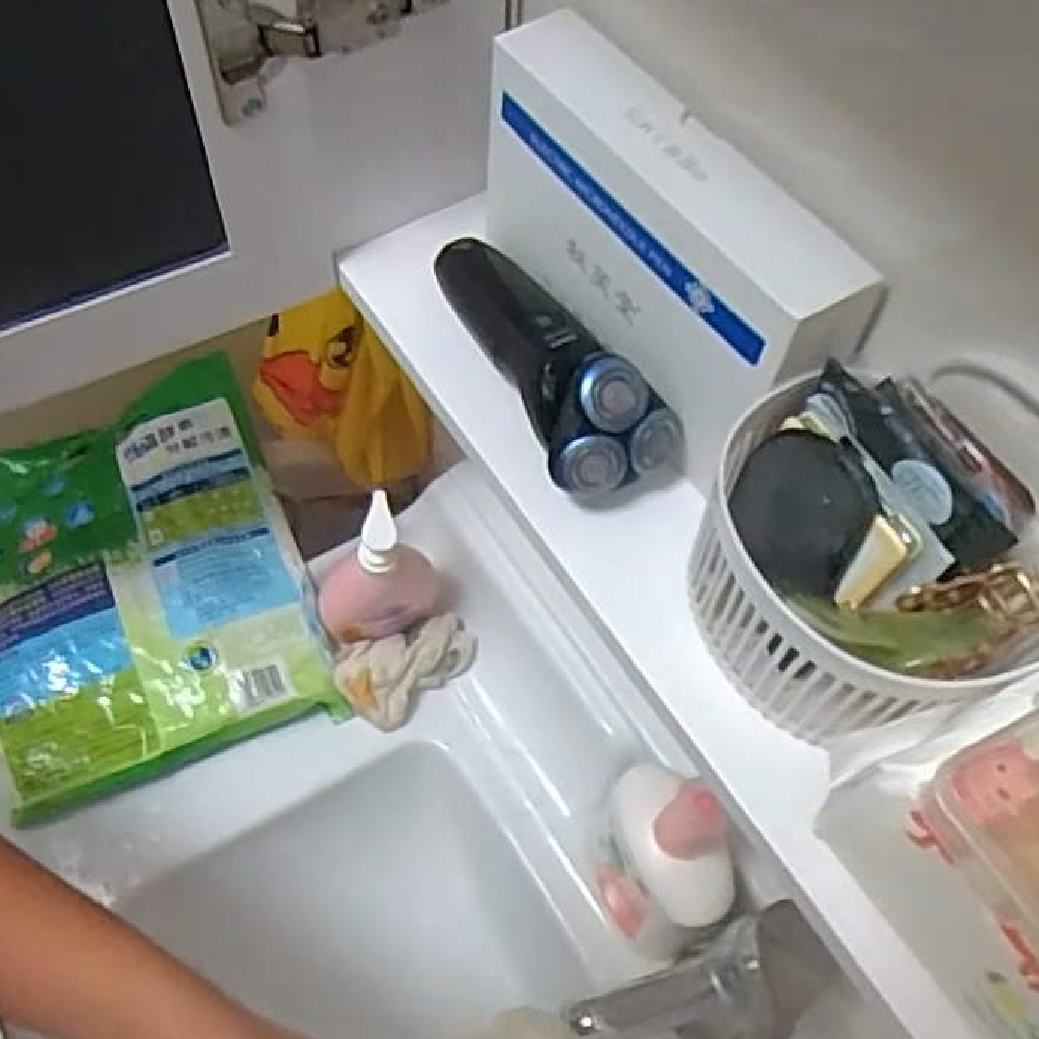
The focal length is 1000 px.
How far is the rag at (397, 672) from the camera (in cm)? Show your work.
Edge pixels: (348, 703), (463, 621)
Physical size ≈ 10.9 cm
Size in pixels = √((463 − 348)² + (703 − 621)²) = 141 px
Depth = focal length × physical size / size in pixels = 1000 × 10.9 / 141 = 77.3 cm
